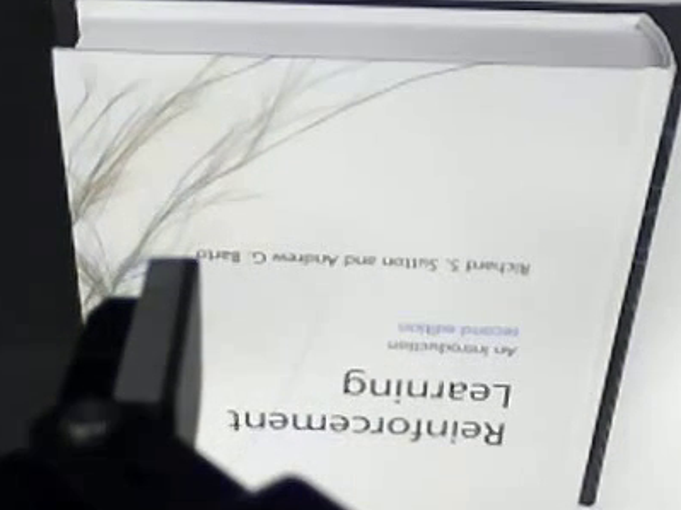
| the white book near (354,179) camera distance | 0.371 m |
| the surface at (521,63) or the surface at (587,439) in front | the surface at (521,63) |
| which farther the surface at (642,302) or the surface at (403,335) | the surface at (642,302) |
